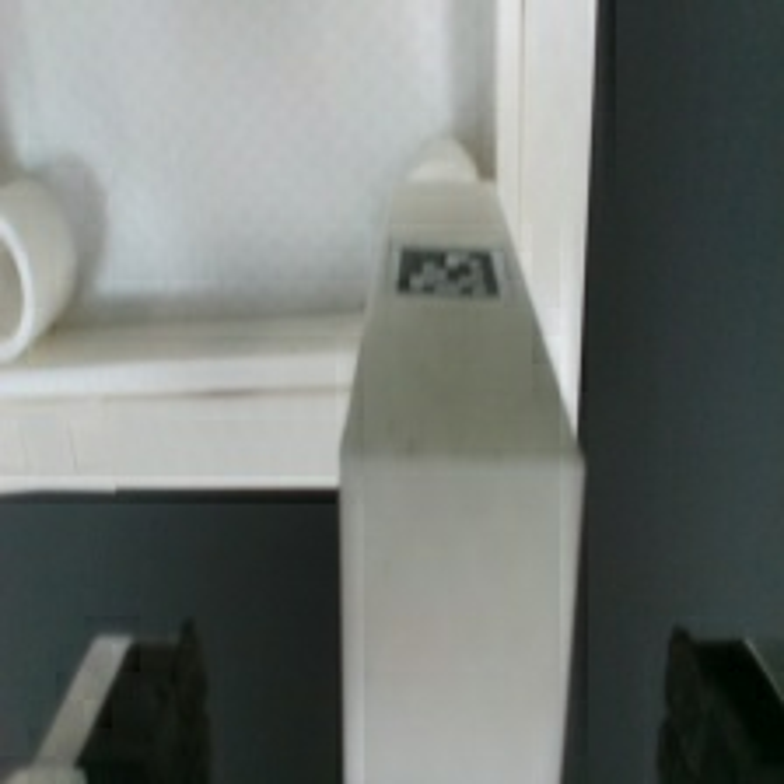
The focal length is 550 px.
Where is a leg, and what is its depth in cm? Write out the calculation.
Position in the image: (456, 456)
Edges: (341, 465), (579, 465)
Size in the image = 579 - 341 = 238 px
Actual size ≈ 3.0 cm
Depth = focal length × actual size / size in the image = 550 × 3.0 / 238 = 6.9 cm
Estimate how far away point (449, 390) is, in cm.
8.3
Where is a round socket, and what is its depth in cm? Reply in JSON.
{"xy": [36, 264], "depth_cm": 20.6}
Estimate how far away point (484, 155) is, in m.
0.200
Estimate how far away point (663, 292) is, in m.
0.207
